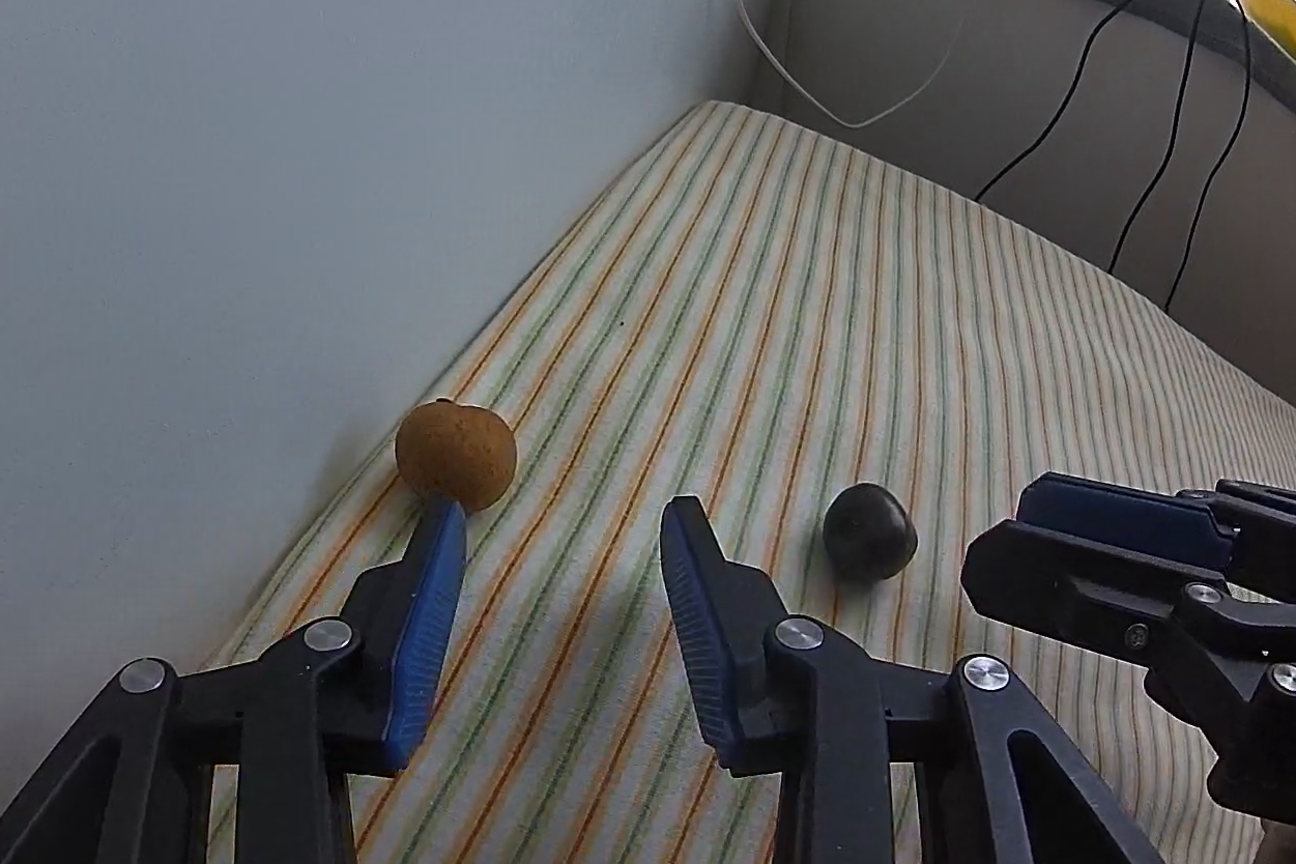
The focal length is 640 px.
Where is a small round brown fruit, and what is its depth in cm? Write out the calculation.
Position in the image: (458, 455)
Edge pixels: (395, 433), (515, 475)
Apparent size = sqrt((515 - 395)^2 + (475 - 433)^2) = 127 px
Actual size: about 2.8 cm
Depth = focal length * actual size / apparent size = 640 * 2.8 / 127 = 14.1 cm
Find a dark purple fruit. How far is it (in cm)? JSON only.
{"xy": [869, 533], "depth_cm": 13.0}
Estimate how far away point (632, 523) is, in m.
0.143
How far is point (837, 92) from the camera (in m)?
0.413
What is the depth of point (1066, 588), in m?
0.081
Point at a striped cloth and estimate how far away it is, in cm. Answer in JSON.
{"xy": [836, 336], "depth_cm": 19.3}
